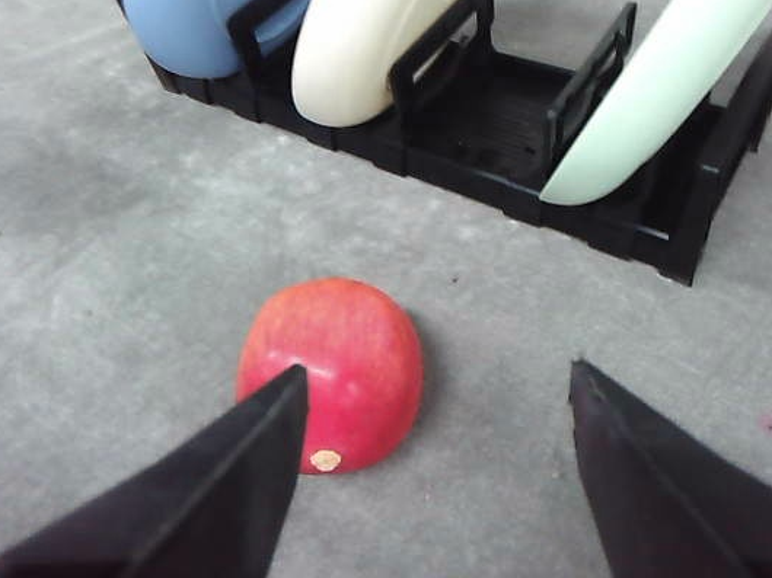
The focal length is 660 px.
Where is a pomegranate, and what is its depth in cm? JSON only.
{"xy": [340, 361], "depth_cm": 24.6}
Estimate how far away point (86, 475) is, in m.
0.304
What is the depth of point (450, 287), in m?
0.346
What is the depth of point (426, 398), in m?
0.307
